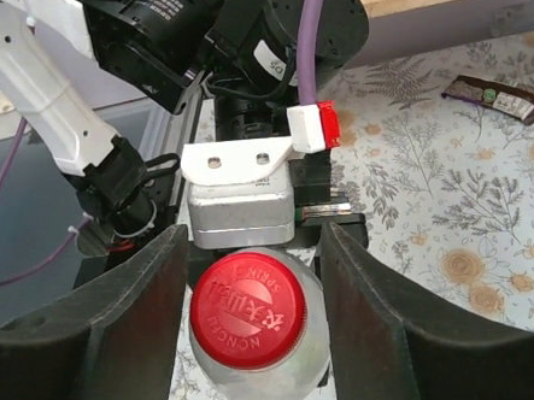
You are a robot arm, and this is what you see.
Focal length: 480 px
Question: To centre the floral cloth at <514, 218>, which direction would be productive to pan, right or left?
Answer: Right

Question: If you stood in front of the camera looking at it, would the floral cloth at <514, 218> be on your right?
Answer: No

